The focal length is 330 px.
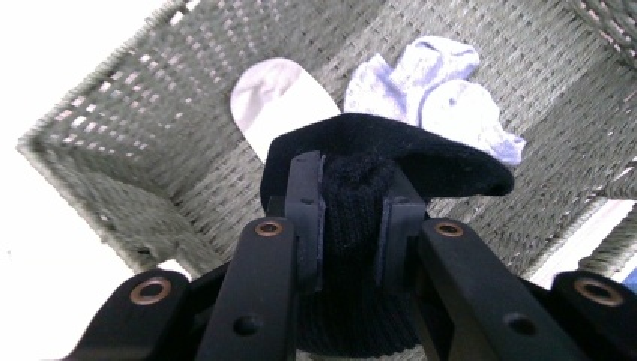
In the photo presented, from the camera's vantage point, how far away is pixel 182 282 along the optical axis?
0.212ft

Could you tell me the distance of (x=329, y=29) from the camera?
288mm

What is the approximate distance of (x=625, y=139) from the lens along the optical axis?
244 millimetres

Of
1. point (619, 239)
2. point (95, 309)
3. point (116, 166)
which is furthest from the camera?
point (95, 309)

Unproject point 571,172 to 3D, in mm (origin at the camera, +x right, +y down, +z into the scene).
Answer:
(208, -7, 265)

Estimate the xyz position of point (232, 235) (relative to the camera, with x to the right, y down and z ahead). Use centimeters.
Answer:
(-7.3, 4.6, 27.5)

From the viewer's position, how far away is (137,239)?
0.181 meters

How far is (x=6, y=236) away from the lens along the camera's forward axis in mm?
280

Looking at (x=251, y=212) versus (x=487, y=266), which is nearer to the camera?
(x=487, y=266)

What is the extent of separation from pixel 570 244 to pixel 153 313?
241mm

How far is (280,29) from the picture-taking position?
0.272 metres

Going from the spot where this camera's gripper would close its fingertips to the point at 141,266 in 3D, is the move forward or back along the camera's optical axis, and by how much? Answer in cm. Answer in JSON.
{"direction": "forward", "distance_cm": 5.4}

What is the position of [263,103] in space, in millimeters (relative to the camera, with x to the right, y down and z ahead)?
(-46, -65, 274)

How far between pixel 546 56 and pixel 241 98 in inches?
10.67

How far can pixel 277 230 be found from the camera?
0.249ft

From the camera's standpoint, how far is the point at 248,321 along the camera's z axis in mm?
53

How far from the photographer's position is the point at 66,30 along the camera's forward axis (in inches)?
11.49

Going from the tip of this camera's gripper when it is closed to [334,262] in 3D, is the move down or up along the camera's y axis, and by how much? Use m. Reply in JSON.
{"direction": "down", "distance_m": 0.021}

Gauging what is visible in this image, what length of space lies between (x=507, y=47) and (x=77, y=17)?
1.272 feet

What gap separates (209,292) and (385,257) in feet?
0.144

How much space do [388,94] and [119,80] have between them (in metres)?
0.192

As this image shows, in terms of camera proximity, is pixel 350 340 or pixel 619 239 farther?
pixel 619 239

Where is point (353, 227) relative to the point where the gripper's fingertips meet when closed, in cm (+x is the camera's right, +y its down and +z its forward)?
(0.0, 1.1, -2.3)

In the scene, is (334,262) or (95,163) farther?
(95,163)

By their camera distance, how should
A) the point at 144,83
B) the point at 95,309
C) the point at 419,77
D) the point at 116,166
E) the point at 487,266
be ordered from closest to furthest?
the point at 487,266 → the point at 144,83 → the point at 116,166 → the point at 419,77 → the point at 95,309

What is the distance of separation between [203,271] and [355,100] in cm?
17.5

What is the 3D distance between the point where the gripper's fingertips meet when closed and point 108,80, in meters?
0.154
